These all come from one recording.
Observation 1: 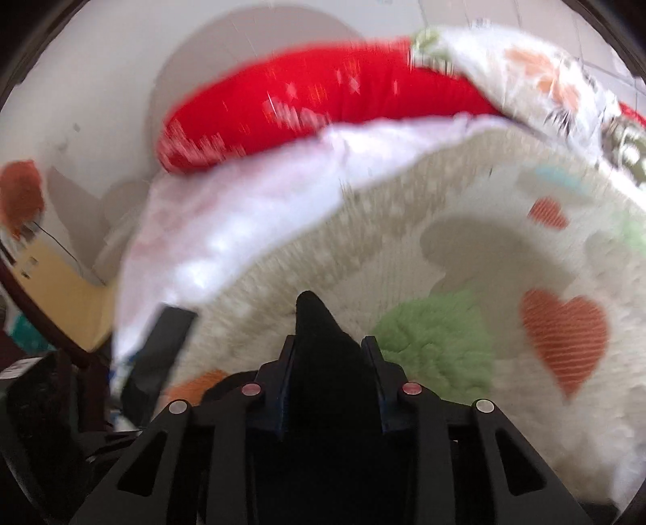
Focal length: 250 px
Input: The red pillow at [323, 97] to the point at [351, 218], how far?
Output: 12.8 inches
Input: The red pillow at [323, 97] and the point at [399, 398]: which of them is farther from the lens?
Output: the red pillow at [323, 97]
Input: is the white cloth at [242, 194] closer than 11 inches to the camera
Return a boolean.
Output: false
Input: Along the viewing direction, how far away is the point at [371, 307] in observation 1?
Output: 7.5 inches
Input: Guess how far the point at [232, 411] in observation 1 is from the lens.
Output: 2.6 inches
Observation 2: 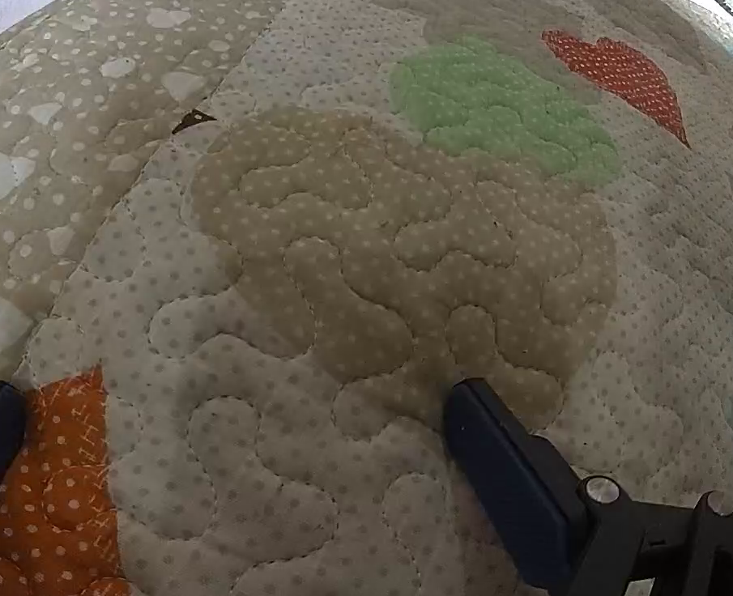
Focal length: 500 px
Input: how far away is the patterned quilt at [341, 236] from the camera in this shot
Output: 5.0 inches
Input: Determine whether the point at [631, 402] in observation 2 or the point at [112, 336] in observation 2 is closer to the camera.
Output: the point at [112, 336] in observation 2
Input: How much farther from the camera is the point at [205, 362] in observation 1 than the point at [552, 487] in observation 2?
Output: 5.0 inches
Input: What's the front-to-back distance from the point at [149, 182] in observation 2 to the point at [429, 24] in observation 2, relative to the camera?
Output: 3.1 inches
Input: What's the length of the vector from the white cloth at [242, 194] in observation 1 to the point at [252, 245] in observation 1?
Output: 7.6 inches
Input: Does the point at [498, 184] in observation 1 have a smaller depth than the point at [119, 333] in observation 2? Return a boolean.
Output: false
